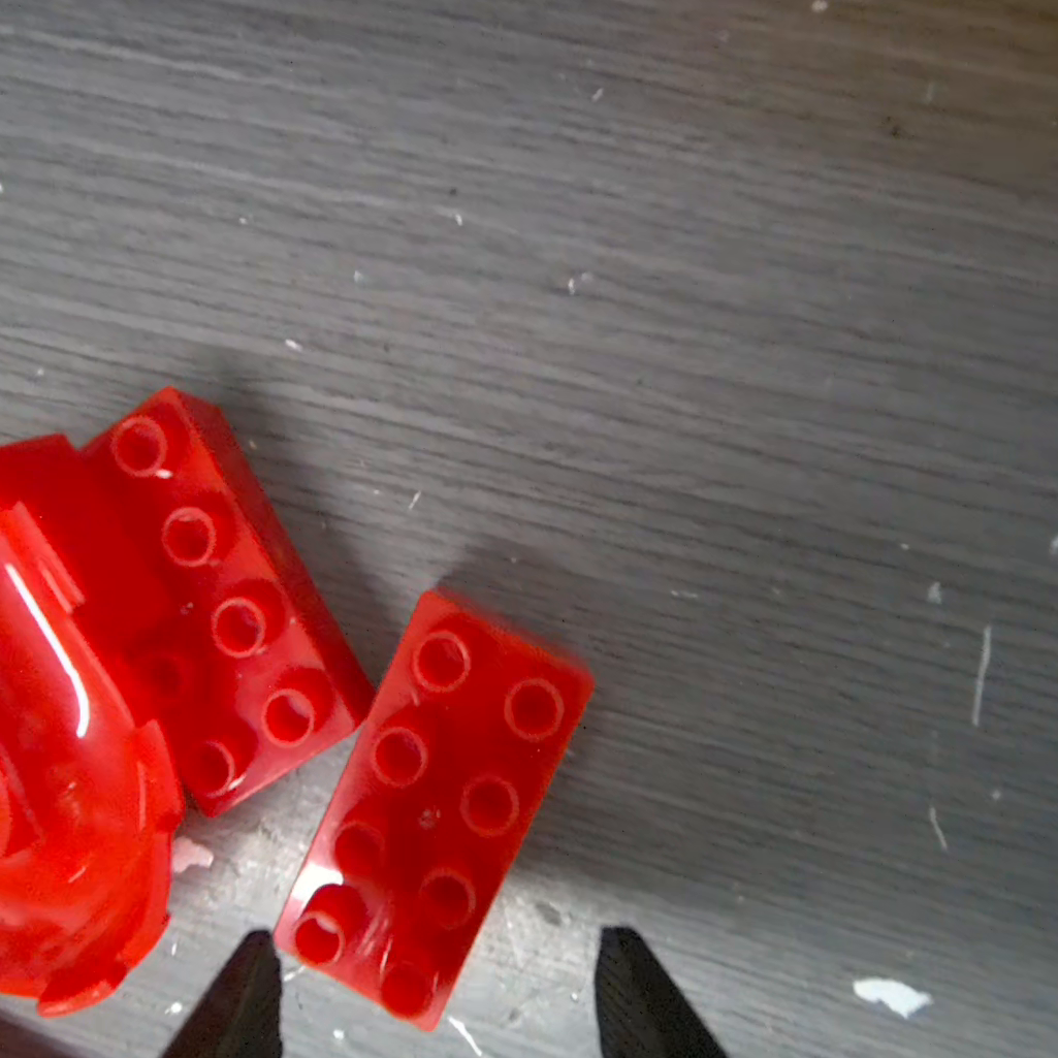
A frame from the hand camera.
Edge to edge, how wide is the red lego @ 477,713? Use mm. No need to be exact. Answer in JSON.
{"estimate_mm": 31}
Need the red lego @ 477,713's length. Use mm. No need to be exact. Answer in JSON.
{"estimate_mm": 63}
